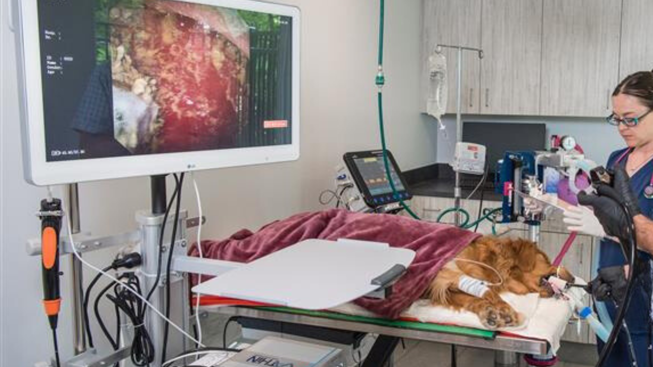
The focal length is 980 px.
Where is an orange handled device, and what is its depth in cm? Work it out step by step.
Pixel: (50, 257)
Edges: (50, 201), (53, 329)
Size in the image = sqrt((53 - 50)**2 + (329 - 201)**2) = 128 px
Real size ~ 30.3 cm
Distance from the camera = focal length * real size / size in the image = 980 * 30.3 / 128 = 232.0 cm
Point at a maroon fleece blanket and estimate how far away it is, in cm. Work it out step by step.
Pixel: (355, 228)
Edges: (194, 246), (477, 236)
Size in the image = sqrt((477 - 194)**2 + (246 - 236)**2) = 283 px
Real size ~ 84.7 cm
Distance from the camera = focal length * real size / size in the image = 980 * 84.7 / 283 = 293.3 cm
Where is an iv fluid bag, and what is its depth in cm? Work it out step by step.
Pixel: (437, 87)
Edges: (437, 52), (440, 129)
Size in the image = sqrt((440 - 437)**2 + (129 - 52)**2) = 77 px
Real size ~ 35.4 cm
Distance from the camera = focal length * real size / size in the image = 980 * 35.4 / 77 = 450.5 cm
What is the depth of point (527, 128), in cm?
571.8
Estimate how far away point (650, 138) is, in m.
3.341
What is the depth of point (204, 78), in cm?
250.7
